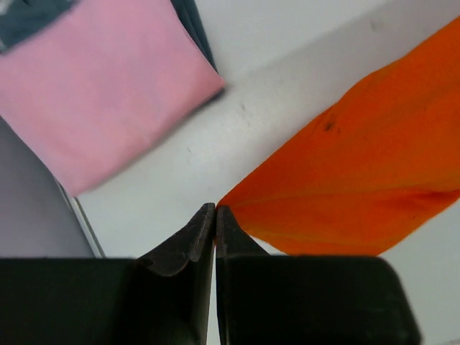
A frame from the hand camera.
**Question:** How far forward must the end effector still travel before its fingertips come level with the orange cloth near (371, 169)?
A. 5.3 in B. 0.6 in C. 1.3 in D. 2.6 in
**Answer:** A

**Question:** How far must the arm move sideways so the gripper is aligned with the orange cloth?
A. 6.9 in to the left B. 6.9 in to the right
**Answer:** B

